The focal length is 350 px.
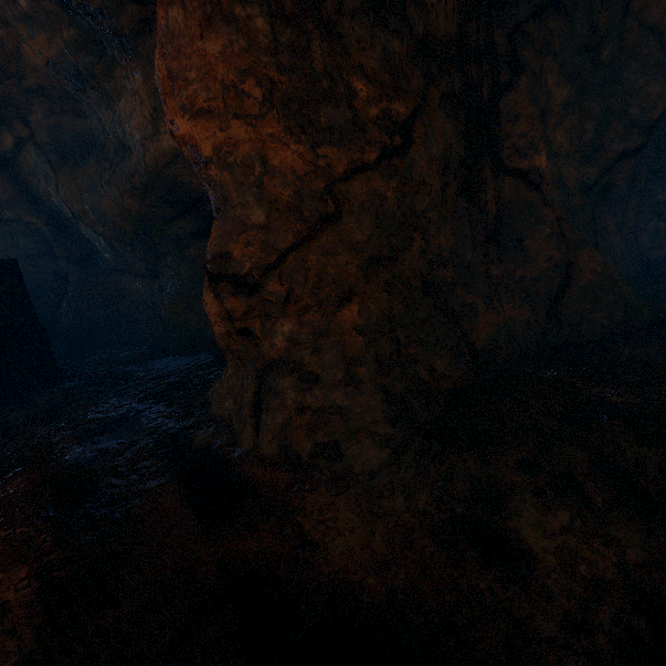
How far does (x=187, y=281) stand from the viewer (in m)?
5.60

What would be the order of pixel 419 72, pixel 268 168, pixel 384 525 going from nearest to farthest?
pixel 384 525
pixel 268 168
pixel 419 72

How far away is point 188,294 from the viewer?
557 centimetres

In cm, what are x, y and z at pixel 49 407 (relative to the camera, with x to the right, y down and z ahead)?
(-313, 83, 394)

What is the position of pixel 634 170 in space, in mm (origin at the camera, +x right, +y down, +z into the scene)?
(5249, -2811, 6121)

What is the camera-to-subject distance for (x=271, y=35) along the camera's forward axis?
224 cm

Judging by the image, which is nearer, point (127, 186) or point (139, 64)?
point (139, 64)

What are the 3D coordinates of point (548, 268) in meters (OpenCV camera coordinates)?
(2.34, -0.69, 3.81)

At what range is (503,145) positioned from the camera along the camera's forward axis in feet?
12.1

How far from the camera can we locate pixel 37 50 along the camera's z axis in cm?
494

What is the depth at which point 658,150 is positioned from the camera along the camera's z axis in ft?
22.0

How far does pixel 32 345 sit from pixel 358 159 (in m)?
4.83

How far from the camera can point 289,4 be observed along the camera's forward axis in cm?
226

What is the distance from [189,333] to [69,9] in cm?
413

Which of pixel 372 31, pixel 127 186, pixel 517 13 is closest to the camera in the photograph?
pixel 372 31

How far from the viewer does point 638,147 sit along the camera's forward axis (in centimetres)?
550

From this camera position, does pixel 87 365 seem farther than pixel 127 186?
Yes

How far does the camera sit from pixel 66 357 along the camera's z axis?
667 cm

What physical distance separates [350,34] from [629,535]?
319 cm

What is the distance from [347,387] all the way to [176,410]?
6.79 ft

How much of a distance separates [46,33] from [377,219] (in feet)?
17.8

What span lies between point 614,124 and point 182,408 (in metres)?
7.13

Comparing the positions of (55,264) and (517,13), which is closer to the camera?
(517,13)
